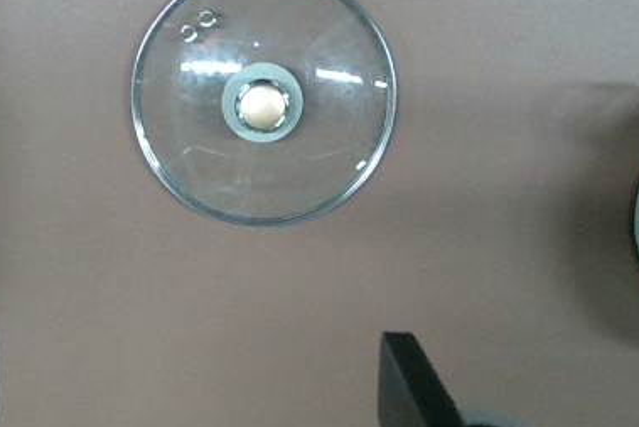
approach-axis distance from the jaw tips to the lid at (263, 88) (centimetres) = 39.1
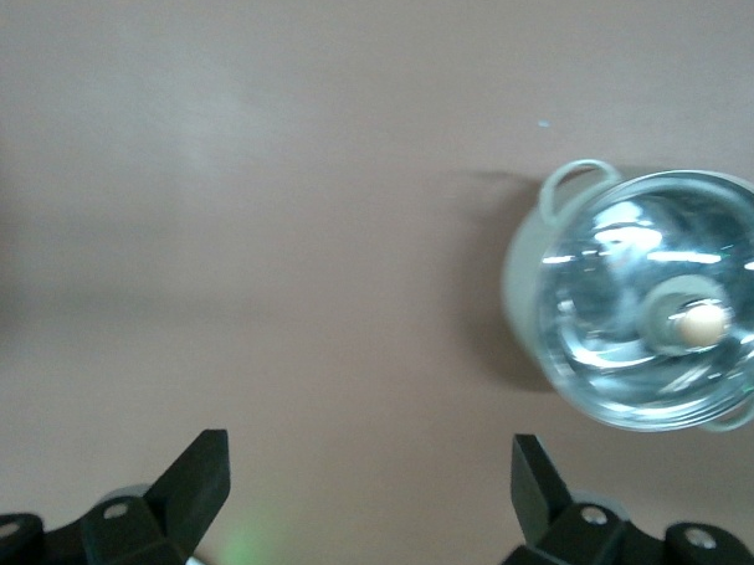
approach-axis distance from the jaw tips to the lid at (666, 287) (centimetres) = 26.2
